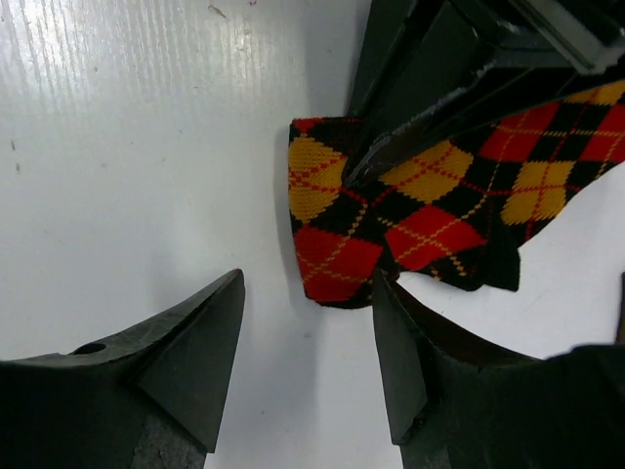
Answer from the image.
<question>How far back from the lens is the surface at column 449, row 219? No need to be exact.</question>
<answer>Its depth is about 19cm.</answer>
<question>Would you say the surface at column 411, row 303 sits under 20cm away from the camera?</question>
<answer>yes</answer>
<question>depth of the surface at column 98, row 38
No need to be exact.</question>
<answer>Around 14cm.</answer>
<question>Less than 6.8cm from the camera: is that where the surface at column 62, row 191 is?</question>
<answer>no</answer>
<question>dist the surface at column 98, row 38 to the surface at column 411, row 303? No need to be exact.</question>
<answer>Straight line: 14cm.</answer>
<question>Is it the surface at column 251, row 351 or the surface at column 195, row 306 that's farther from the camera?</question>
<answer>The surface at column 251, row 351 is the farther one.</answer>
